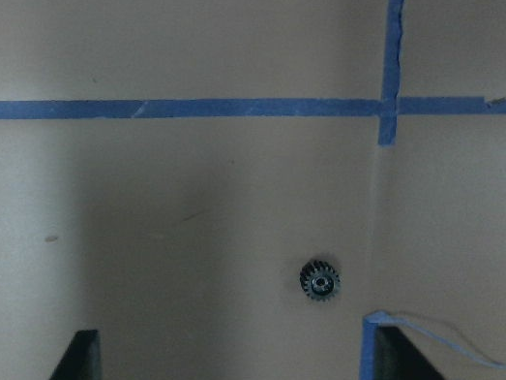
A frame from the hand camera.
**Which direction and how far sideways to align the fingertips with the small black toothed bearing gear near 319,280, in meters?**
0.058 m to the right

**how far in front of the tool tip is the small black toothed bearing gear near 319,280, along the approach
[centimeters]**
10.6 cm

